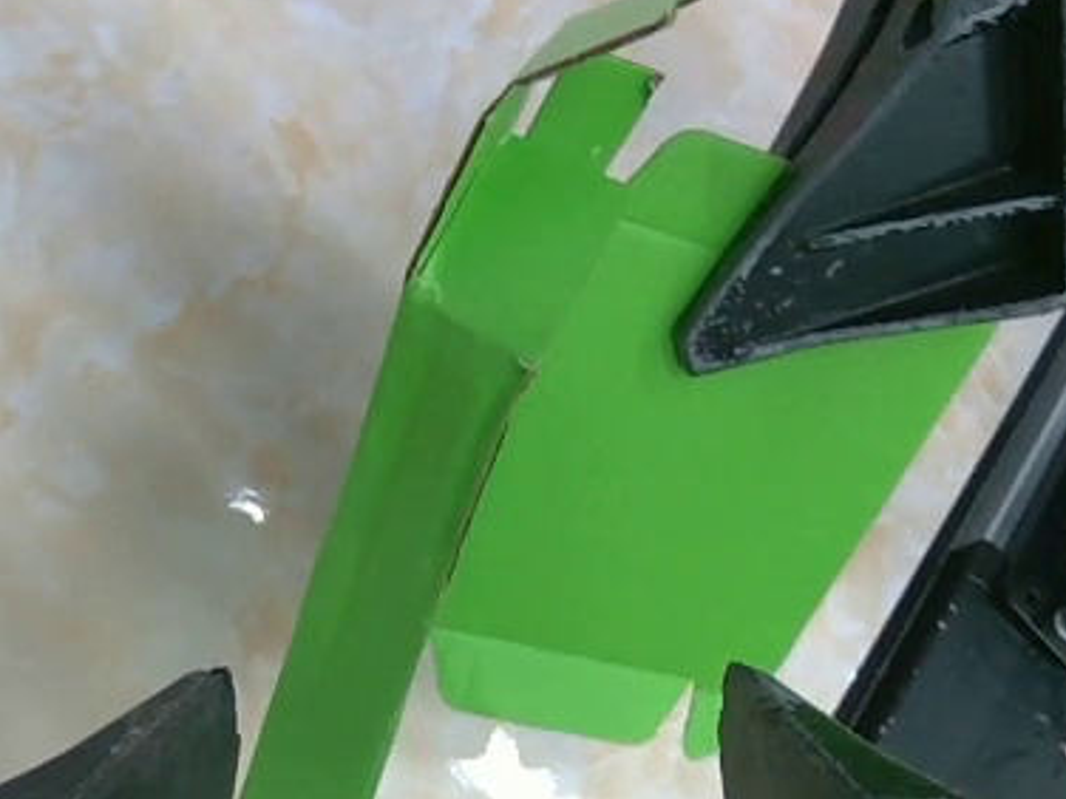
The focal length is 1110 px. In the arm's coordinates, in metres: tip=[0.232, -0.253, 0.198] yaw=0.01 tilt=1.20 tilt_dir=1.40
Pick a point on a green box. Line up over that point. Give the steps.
Green box: pixel (599, 440)
Where the gripper would land: (352, 741)
Error right in the image: about 0.064 m
Error up in the image: about 0.074 m
Image right, in the arm's axes = (cos(yaw), sin(yaw)) = (cos(0.01), sin(0.01)) = (1.000, 0.010)
Image up, in the arm's axes = (-sin(yaw), cos(yaw)) = (-0.010, 1.000)
Move = error right * image right + error up * image up = 0.064 * (1.000, 0.010) + 0.074 * (-0.010, 1.000) = (0.063, 0.075) m
Target = tip + move = (0.232, -0.253) + (0.063, 0.075) = (0.295, -0.178) m
Length of the move = sqrt(0.063^2 + 0.075^2) = 0.098 m
Lined up before the move (within 0.02 m)? 0.098 >= 0.02, so no
